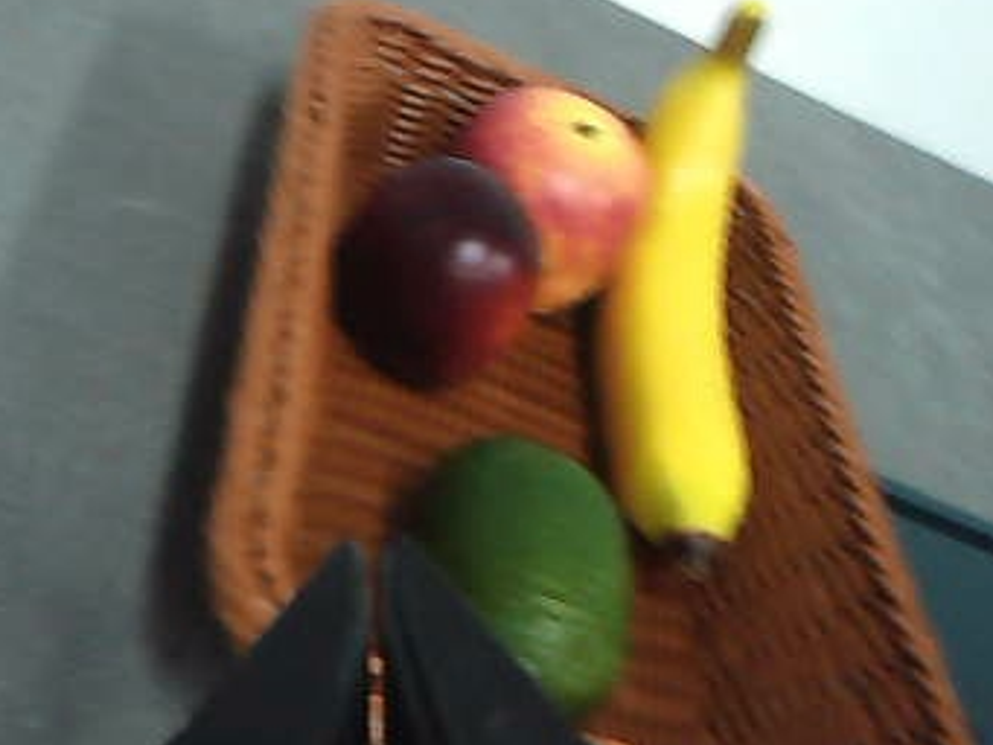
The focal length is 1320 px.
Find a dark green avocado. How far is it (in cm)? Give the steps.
Position in the image: (531, 563)
Endpoints: (455, 452), (627, 653)
Span in pixels = √((627 − 455)² + (653 − 452)²) = 265 px
Real span ≈ 6.2 cm
Distance = focal length × real span ÷ span in pixels = 1320 × 6.2 ÷ 265 = 30.9 cm
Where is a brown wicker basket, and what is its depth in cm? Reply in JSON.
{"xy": [301, 408], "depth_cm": 30.3}
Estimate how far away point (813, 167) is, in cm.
72.3
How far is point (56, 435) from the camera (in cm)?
34.3
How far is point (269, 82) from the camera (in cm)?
52.1
